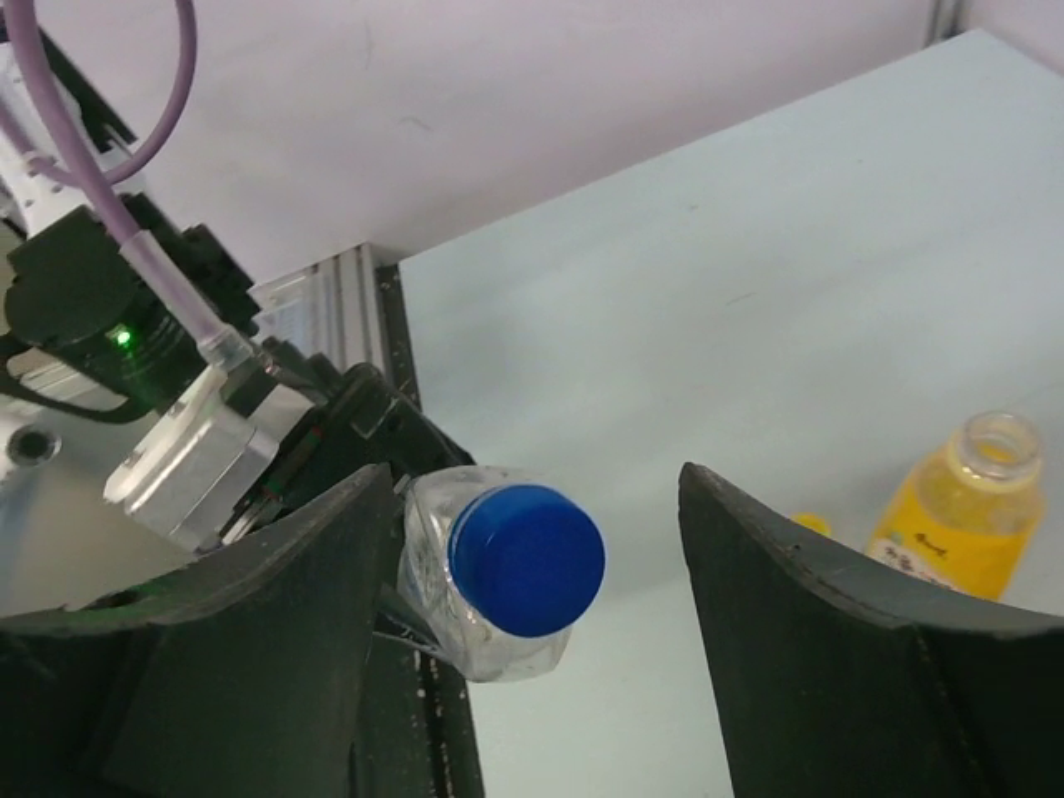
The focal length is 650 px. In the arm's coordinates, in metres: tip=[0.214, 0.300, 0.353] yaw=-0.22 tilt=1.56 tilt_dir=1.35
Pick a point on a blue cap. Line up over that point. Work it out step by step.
Blue cap: pixel (526, 552)
Where the gripper would land: (680, 752)
Offset right in the image ≈ 0.001 m
Offset up in the image ≈ -0.022 m, ignoring height (the point only appears above the landing spot because of the viewpoint)
Image right, in the arm's axes = (cos(yaw), sin(yaw)) = (cos(-0.22), sin(-0.22)) = (0.976, -0.218)
Image up, in the arm's axes = (-sin(yaw), cos(yaw)) = (0.218, 0.976)
Move = offset right × image right + offset up × image up = 0.001 × (0.976, -0.218) + (-0.022) × (0.218, 0.976) = (-0.004, -0.022) m
Target = tip + move = (0.214, 0.300) + (-0.004, -0.022) = (0.210, 0.278) m
Distance to move = √((-0.004)² + (-0.022)²) = 0.022 m
Lined up before the move (within 0.02 m)? 0.022 ≥ 0.02, so no
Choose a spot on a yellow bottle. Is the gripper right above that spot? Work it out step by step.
Yellow bottle: pixel (961, 516)
Where the gripper would land: (680, 752)
Offset right in the image ≈ 0.141 m
Offset up in the image ≈ 0.049 m
Image right, in the arm's axes = (cos(yaw), sin(yaw)) = (cos(-0.22), sin(-0.22)) = (0.976, -0.218)
Image up, in the arm's axes = (-sin(yaw), cos(yaw)) = (0.218, 0.976)
Move = offset right × image right + offset up × image up = 0.141 × (0.976, -0.218) + 0.049 × (0.218, 0.976) = (0.148, 0.017) m
Target = tip + move = (0.214, 0.300) + (0.148, 0.017) = (0.362, 0.317) m
Distance to move = √(0.148² + 0.017²) = 0.149 m
Lined up (within 0.02 m)? 0.149 ≥ 0.02, so no
